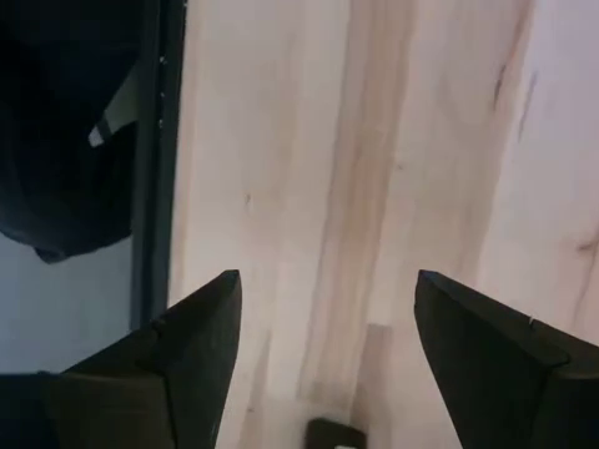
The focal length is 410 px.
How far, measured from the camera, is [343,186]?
0.182 metres

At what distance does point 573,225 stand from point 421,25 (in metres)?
0.105

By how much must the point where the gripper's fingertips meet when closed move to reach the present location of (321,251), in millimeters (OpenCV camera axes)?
(0, -6, 80)

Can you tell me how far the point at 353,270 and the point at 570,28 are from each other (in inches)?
5.13

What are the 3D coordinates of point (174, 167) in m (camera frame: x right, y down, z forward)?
(-0.060, -0.027, 0.194)

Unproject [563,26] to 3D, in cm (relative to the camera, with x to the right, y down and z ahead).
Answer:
(10.3, -7.7, 15.6)

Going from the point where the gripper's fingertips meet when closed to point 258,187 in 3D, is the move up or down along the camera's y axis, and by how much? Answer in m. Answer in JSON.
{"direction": "up", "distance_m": 0.035}

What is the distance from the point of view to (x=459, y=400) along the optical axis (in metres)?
0.085

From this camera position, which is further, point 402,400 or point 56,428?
point 402,400

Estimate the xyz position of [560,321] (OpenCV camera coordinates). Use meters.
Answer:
(0.115, 0.043, 0.178)

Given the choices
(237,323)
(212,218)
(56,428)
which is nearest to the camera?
(56,428)

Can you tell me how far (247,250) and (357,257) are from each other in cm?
5.2

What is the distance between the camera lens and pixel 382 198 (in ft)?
0.592

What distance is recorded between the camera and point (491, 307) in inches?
3.27

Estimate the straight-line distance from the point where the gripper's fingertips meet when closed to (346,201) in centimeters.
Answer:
8.0

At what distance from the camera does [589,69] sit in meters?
0.158

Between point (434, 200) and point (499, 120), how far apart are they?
0.136 ft

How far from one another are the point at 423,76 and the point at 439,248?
74mm

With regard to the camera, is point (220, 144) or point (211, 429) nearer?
point (211, 429)

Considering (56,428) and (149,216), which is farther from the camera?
(149,216)

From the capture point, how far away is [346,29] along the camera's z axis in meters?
0.170

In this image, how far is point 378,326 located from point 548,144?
107 mm

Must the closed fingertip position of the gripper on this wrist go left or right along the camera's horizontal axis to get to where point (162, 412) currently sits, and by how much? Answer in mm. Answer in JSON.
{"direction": "left", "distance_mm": 29}

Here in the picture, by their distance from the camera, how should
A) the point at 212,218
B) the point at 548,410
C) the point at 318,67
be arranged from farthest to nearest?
the point at 212,218
the point at 318,67
the point at 548,410

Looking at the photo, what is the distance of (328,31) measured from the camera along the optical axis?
0.171 meters

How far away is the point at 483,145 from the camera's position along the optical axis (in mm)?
170

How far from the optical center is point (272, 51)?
0.176 m
